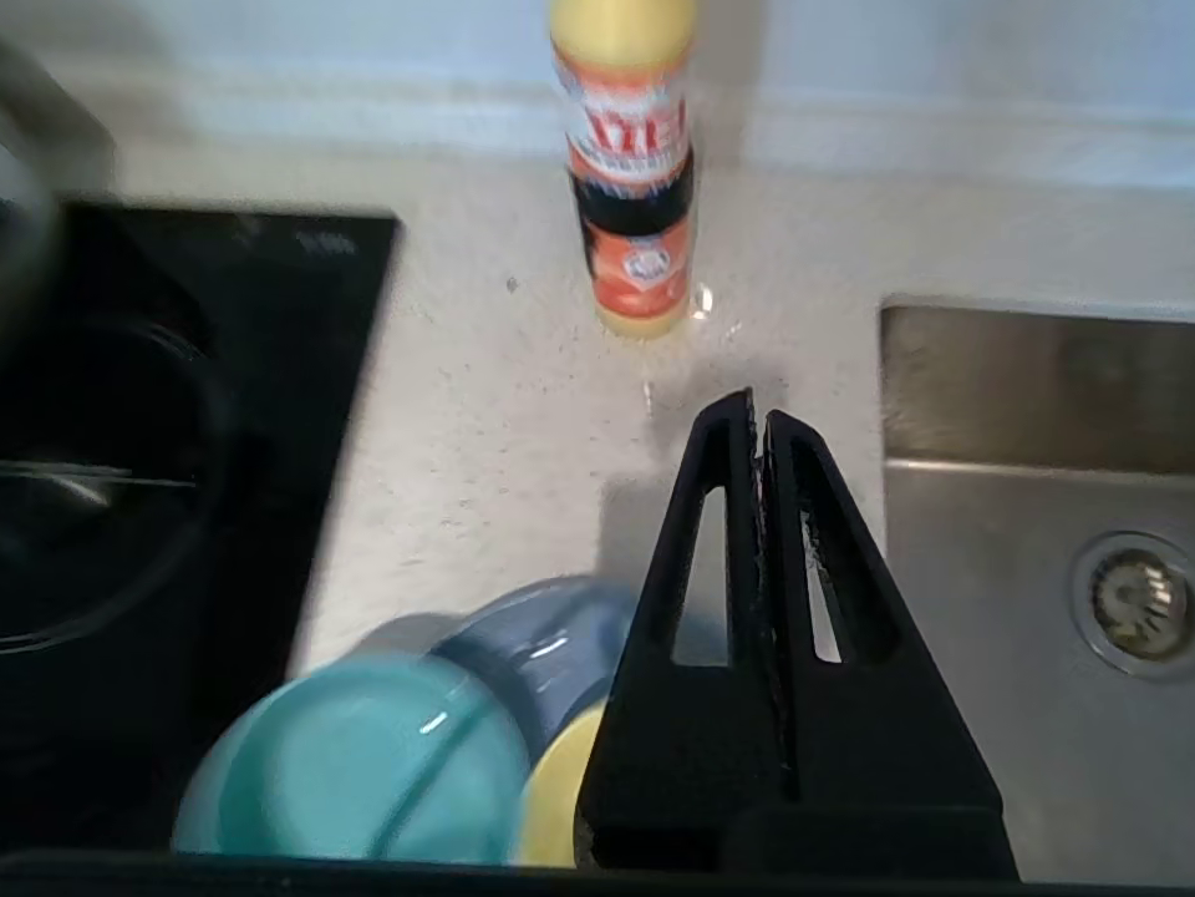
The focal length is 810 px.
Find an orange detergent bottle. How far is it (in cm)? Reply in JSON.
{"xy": [623, 39], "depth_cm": 24.9}
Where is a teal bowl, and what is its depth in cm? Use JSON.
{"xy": [367, 768], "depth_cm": 32.4}
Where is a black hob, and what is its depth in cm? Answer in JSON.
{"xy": [97, 515], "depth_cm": 38.4}
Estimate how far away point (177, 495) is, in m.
0.388
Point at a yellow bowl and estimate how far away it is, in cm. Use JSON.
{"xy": [550, 799], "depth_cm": 30.0}
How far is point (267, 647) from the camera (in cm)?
35.8
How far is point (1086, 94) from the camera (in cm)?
44.7
